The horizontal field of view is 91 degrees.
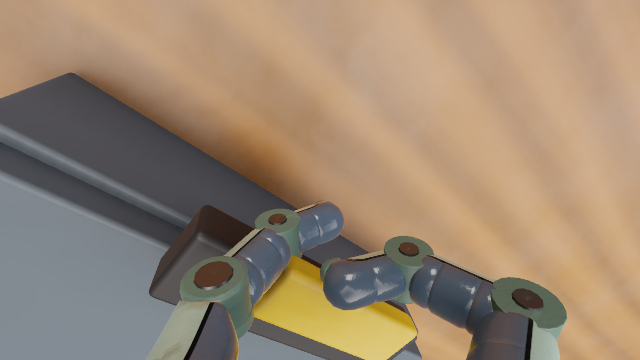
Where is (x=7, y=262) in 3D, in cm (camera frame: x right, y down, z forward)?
(-10.2, 2.7, 10.2)

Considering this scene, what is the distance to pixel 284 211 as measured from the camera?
8.3cm

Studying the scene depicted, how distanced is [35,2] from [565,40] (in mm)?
257

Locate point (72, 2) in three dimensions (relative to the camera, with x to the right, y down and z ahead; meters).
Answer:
(-0.103, -0.074, 0.130)

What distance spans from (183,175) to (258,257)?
9.0 cm

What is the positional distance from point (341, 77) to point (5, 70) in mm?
152

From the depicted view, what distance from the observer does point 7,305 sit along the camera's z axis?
11.1cm

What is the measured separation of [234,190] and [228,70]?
60 millimetres

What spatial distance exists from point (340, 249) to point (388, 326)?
4.27 inches

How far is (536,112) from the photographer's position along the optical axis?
0.194 metres

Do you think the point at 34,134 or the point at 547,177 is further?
the point at 547,177

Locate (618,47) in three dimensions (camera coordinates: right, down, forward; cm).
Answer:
(17.3, -7.7, 18.1)

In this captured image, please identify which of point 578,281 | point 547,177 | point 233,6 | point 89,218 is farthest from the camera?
point 578,281

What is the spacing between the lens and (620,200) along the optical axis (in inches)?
9.71

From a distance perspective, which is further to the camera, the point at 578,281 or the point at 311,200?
the point at 578,281

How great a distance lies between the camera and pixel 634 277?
0.305 metres

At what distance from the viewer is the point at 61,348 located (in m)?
0.125

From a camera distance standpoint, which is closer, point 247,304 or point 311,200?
point 247,304

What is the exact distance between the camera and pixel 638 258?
0.290 m

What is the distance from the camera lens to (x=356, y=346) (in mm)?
91

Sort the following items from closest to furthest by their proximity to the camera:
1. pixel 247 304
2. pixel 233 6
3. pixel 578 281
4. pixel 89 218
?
pixel 247 304 < pixel 89 218 < pixel 233 6 < pixel 578 281

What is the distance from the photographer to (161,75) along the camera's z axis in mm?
149

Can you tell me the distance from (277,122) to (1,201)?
0.112m
